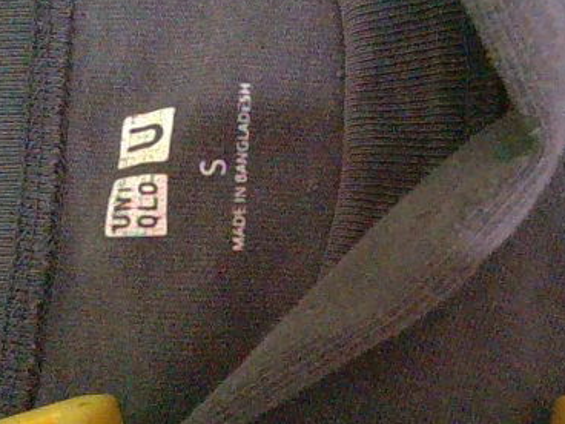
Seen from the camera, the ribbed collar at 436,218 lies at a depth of 8.5 centimeters.
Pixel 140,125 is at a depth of 10.3 centimeters.
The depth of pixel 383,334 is 8.5 centimeters.
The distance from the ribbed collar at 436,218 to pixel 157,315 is 4.6 centimeters.
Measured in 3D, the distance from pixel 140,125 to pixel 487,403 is 7.2 centimeters.
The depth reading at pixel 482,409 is 9.2 centimeters.
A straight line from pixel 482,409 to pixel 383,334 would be 2.2 centimeters long.
